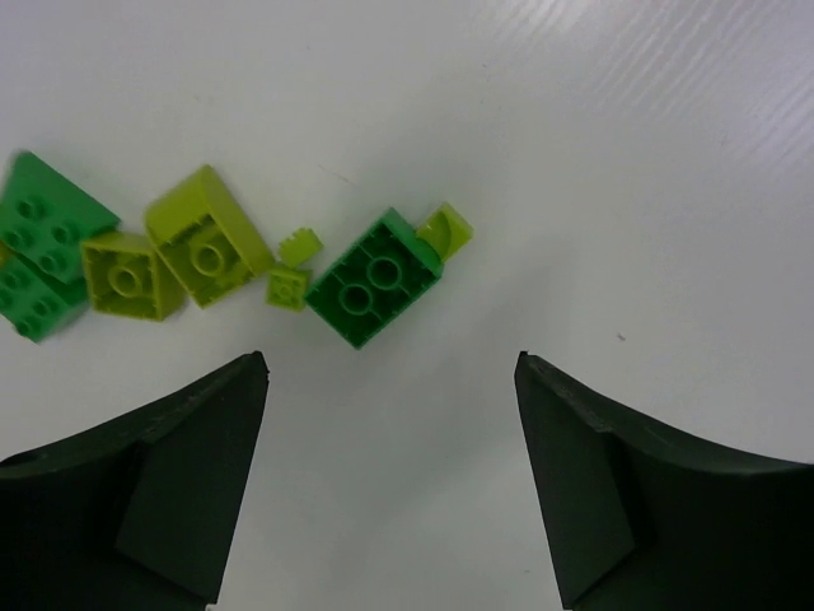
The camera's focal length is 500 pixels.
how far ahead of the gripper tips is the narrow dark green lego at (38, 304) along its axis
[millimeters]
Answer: 60 millimeters.
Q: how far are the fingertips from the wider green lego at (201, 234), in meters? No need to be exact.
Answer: 0.10 meters.
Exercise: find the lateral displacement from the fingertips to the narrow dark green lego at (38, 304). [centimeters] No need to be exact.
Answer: Left: 16 centimeters.
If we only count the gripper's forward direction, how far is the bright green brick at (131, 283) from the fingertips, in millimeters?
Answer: 62 millimeters.
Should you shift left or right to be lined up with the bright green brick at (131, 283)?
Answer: Left.
